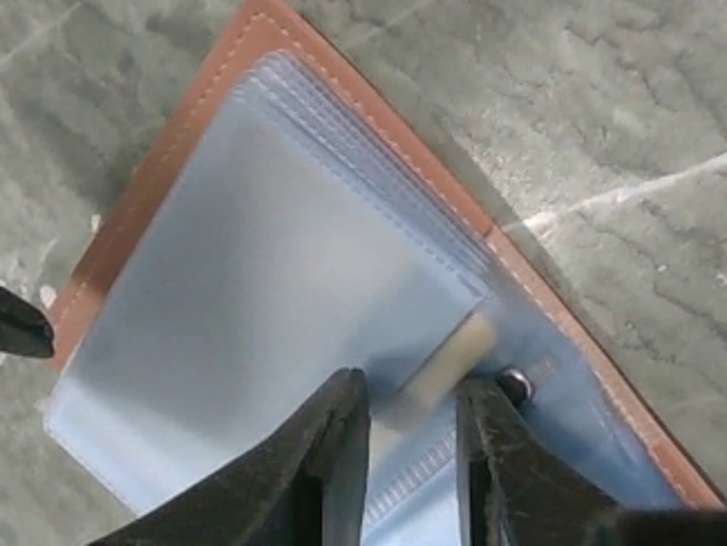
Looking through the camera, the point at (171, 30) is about 0.175m away.
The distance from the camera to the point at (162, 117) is 0.182m.
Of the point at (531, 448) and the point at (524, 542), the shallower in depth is the point at (524, 542).
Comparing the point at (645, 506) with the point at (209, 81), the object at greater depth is the point at (209, 81).
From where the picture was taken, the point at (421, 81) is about 0.146m away.
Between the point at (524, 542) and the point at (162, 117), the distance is 0.133m.
